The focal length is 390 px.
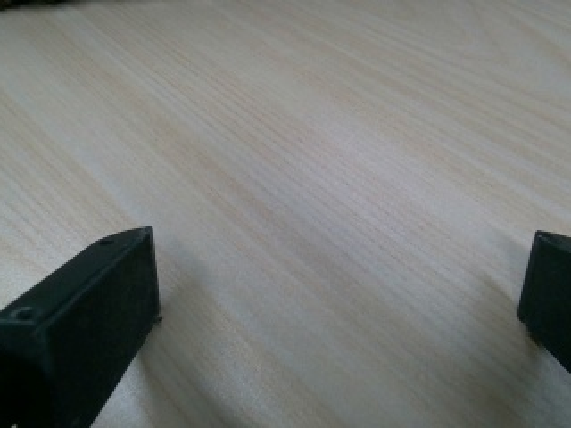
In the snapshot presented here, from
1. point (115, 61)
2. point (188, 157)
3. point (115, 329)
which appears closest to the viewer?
point (115, 329)

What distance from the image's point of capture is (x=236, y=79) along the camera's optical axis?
0.444ft

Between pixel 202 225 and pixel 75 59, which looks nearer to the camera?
pixel 202 225

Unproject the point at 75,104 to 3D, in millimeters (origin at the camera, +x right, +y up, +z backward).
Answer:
(-70, 37, -132)

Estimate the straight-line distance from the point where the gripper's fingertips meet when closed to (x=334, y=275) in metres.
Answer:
0.015

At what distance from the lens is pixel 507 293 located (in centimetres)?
9.7

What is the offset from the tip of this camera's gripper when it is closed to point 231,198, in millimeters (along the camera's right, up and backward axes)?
(-28, 11, -1)

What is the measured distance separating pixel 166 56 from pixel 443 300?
0.404 ft

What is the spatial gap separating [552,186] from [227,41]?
120 mm

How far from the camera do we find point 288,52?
5.56 inches

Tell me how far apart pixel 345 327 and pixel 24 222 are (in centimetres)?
9.3

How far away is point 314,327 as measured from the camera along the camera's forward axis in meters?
0.095

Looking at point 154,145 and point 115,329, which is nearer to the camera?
point 115,329

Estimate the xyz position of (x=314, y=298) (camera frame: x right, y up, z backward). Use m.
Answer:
(0.008, -0.021, -0.098)

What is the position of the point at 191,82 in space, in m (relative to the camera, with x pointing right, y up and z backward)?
(-0.032, 0.045, -0.135)

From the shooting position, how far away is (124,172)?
11.8cm

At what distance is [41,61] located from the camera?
0.466 feet

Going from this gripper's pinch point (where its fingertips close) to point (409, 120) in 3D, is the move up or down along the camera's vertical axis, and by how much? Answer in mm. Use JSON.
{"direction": "up", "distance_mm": 37}

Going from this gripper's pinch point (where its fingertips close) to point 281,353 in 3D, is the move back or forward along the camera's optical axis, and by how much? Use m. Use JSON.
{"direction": "back", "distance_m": 0.020}

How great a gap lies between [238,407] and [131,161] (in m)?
0.077

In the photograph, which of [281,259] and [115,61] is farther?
[115,61]

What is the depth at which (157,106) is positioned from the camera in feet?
0.428

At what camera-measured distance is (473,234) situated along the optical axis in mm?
105

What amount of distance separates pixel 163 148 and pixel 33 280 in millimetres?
51

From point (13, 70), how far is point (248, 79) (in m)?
0.084

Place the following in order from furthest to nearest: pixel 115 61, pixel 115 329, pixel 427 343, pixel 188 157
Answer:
1. pixel 115 61
2. pixel 188 157
3. pixel 427 343
4. pixel 115 329

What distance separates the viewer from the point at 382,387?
0.088m
